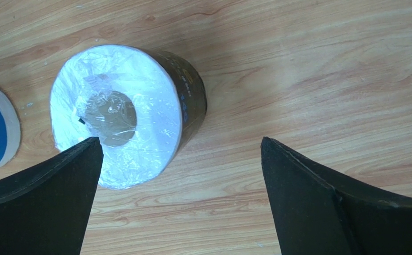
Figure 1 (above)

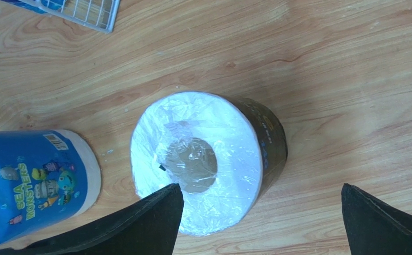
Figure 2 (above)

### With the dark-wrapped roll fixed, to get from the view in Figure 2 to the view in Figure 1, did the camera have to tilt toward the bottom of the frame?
Yes

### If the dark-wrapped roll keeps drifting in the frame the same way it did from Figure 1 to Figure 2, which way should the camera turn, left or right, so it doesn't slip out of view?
Right

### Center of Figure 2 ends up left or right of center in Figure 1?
Left

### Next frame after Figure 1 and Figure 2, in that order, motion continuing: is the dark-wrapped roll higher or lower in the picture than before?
Lower

